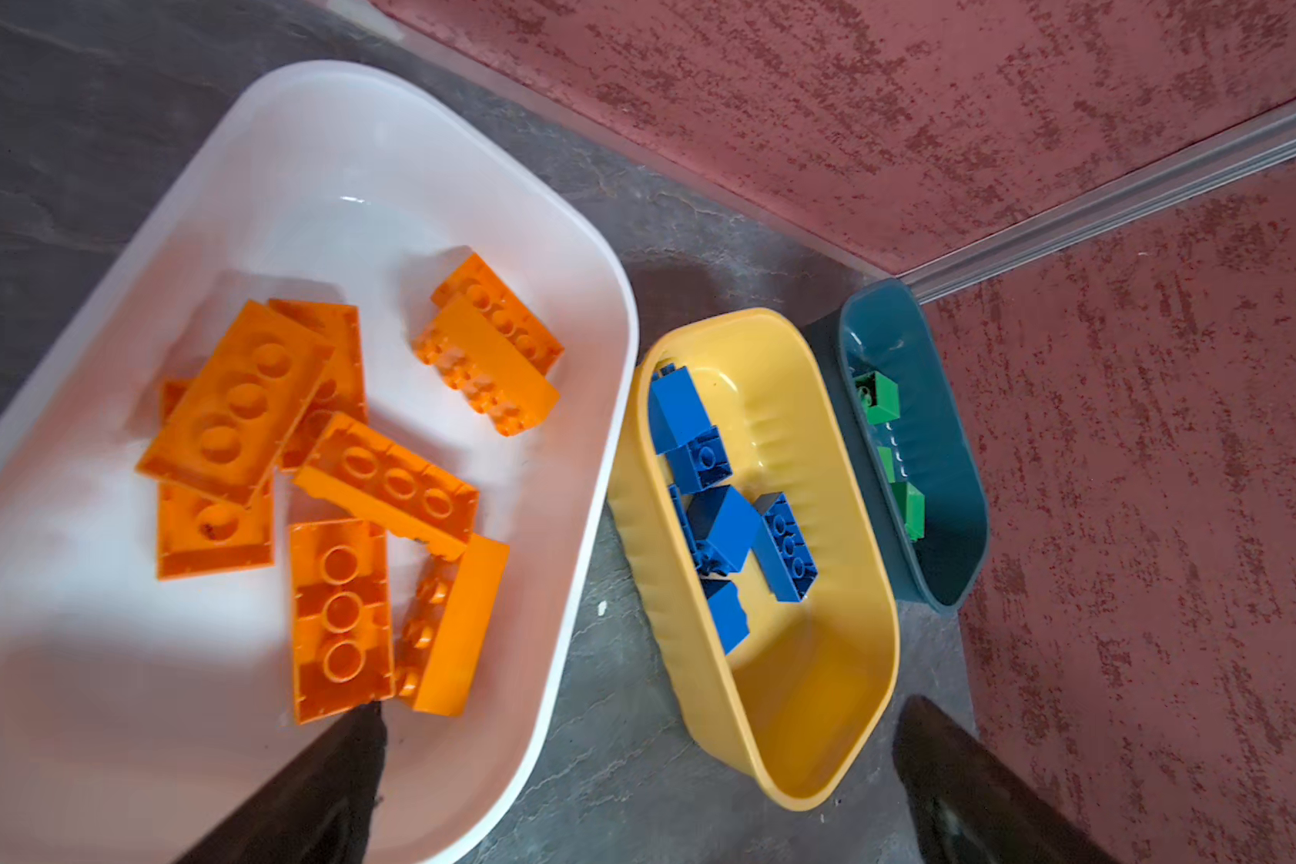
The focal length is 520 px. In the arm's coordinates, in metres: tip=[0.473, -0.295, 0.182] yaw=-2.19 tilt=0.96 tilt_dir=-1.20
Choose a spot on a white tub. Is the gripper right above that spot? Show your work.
White tub: at (107, 694)
Spot straight below the gripper: (411, 663)
Offset right in the picture ~ -0.085 m
Offset up in the picture ~ -0.004 m
Picture right, in the arm's axes = (cos(yaw), sin(yaw)) = (cos(-2.19), sin(-2.19)) = (-0.580, -0.814)
Picture up, in the arm's axes = (-sin(yaw), cos(yaw)) = (0.814, -0.580)
Move = offset right * picture right + offset up * picture up = -0.085 * (-0.580, -0.814) + (-0.004) * (0.814, -0.580) = (0.046, 0.072) m
Target = tip + move = (0.473, -0.295) + (0.046, 0.072) = (0.519, -0.223) m
Length of the move = sqrt(0.046**2 + 0.072**2) = 0.085 m
Lined up (within 0.02 m)? 0.085 >= 0.02, so no
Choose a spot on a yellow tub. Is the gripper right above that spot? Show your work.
Yellow tub: at (809, 669)
Spot straight below the gripper: (411, 663)
Offset right in the picture ~ 0.271 m
Offset up in the picture ~ -0.024 m
Picture right, in the arm's axes = (cos(yaw), sin(yaw)) = (cos(-2.19), sin(-2.19)) = (-0.580, -0.814)
Picture up, in the arm's axes = (-sin(yaw), cos(yaw)) = (0.814, -0.580)
Move = offset right * picture right + offset up * picture up = 0.271 * (-0.580, -0.814) + (-0.024) * (0.814, -0.580) = (-0.177, -0.207) m
Target = tip + move = (0.473, -0.295) + (-0.177, -0.207) = (0.296, -0.502) m
Length of the move = sqrt((-0.177)**2 + (-0.207)**2) = 0.272 m
Lined up (within 0.02 m)? 0.272 >= 0.02, so no
